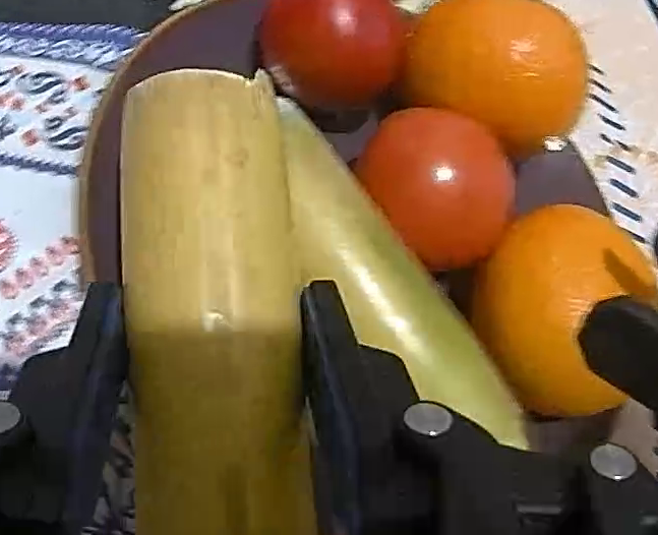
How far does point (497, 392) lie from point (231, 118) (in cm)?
8.9

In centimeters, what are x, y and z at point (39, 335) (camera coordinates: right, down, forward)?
(-7.2, 1.9, 14.6)

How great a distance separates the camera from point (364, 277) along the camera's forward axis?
0.466ft

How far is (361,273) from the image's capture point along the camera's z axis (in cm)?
14.2

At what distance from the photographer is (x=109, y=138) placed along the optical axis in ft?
0.49

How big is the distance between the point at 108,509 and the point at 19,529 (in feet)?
0.25

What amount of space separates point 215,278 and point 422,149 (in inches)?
3.18

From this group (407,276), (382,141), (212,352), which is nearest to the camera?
(212,352)

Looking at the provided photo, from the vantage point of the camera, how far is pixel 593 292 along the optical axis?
16.0cm

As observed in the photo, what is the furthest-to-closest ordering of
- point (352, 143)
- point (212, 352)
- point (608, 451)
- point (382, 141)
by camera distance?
point (352, 143) → point (382, 141) → point (212, 352) → point (608, 451)

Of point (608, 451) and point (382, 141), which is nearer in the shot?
point (608, 451)

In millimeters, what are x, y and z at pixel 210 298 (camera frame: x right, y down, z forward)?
(-20, 5, 104)

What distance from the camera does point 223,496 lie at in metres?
0.10

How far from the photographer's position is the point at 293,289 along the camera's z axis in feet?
0.38

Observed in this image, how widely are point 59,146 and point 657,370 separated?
15.6 centimetres

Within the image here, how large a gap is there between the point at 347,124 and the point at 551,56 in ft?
0.23

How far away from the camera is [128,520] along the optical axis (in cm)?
13.9

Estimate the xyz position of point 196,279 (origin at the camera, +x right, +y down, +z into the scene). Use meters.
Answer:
(-0.022, 0.002, 0.104)

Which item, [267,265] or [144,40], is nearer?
[267,265]

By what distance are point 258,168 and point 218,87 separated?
0.057ft

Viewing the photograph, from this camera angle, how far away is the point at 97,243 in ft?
0.45

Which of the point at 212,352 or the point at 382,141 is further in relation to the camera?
the point at 382,141

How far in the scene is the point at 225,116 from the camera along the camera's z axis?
0.11 m
